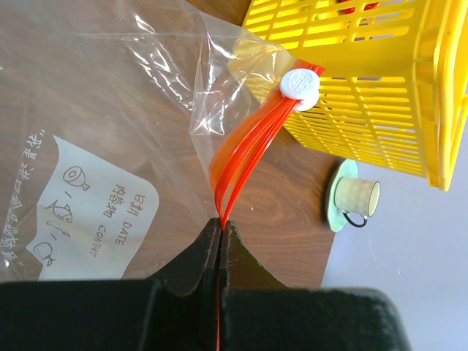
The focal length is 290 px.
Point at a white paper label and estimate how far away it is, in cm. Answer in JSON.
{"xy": [96, 208], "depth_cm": 26.6}
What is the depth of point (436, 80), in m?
0.194
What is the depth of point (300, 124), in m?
0.422
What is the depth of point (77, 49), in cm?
23.0
